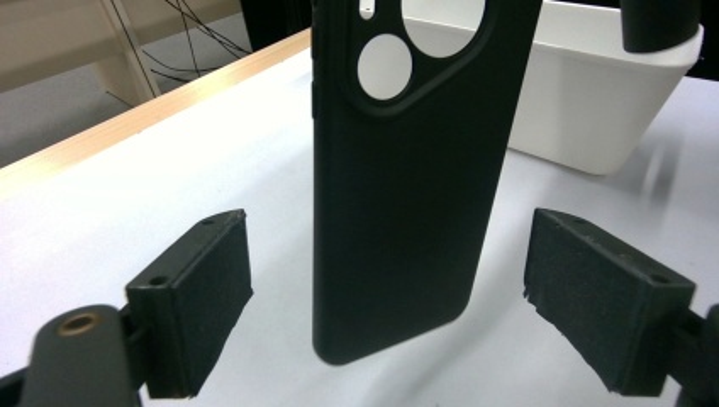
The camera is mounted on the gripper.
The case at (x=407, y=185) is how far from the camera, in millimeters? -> 101 mm
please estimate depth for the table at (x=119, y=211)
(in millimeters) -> 288 mm
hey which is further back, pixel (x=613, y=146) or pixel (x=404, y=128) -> pixel (x=613, y=146)
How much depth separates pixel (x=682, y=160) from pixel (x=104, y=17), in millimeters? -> 1031 mm
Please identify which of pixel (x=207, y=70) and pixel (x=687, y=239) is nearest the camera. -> pixel (x=687, y=239)
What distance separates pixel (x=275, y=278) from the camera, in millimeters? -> 239 mm
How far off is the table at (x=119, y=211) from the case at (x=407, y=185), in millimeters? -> 276 mm
